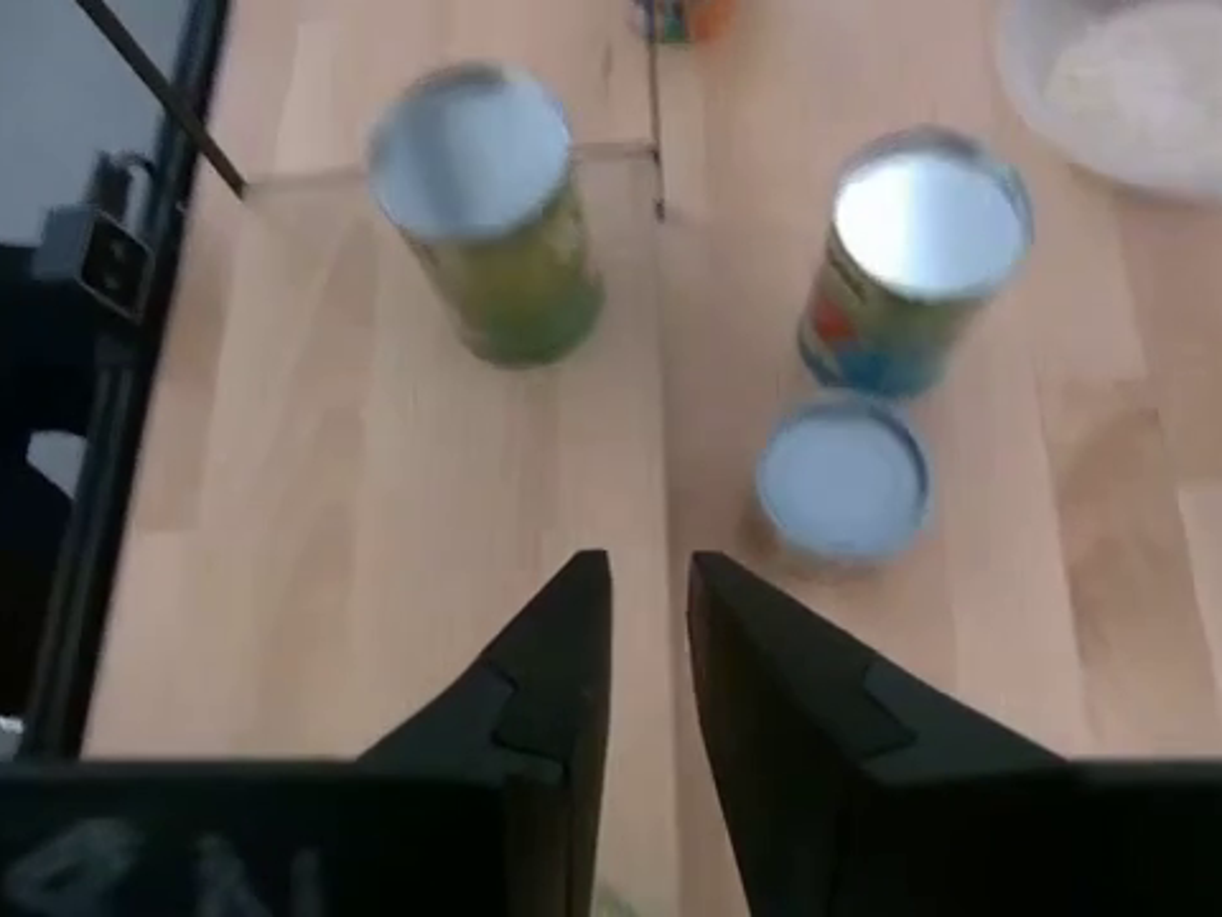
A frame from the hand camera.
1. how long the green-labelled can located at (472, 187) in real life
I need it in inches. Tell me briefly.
Somewhere around 4.3 in.
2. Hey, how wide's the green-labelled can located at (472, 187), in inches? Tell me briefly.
Around 2.2 in, I'd say.
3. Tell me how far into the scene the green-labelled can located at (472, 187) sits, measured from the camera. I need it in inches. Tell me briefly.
About 10.2 in from the camera.
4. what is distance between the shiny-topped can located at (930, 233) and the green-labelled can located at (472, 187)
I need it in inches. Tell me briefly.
approx 6.2 in
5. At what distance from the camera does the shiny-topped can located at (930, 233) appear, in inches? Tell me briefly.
Estimated at 11.2 in.
